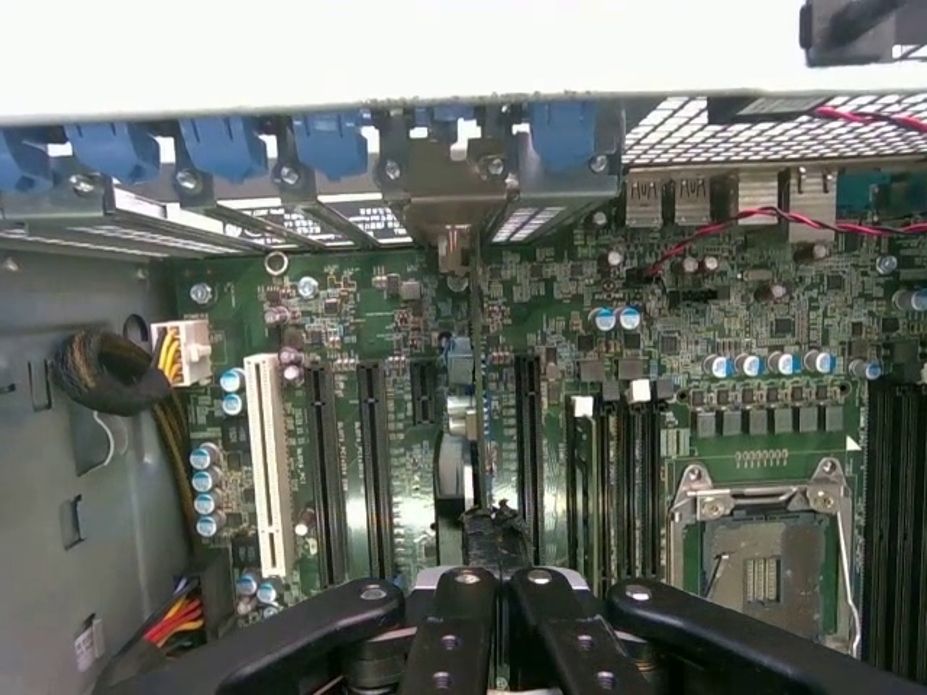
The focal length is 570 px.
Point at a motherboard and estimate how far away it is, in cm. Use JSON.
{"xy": [664, 409], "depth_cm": 22.0}
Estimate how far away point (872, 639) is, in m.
0.24
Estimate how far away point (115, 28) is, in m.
0.07
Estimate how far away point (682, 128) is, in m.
0.14
